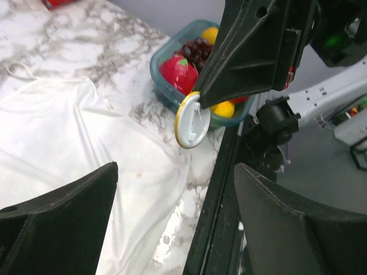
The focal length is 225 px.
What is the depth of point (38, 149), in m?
0.38
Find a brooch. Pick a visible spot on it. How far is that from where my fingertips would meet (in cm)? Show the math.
Where the fingertips would meet: at (175, 168), depth ≈ 14.9 cm
Brooch: at (192, 120), depth ≈ 16.5 cm
Ahead = object depth - fingertip depth = 16.5 - 14.9 = 1.6 cm
Right of the fingertips ≈ 1.2 cm
Down from the fingertips ≈ -3.3 cm
Straight-line distance = √(ahead² + right² + down²) = √(1.6² + 1.2² + (-3.3)²) = 3.9 cm
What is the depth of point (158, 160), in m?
0.46
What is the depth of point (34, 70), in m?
0.46
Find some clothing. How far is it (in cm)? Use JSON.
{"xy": [63, 138], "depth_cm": 40.4}
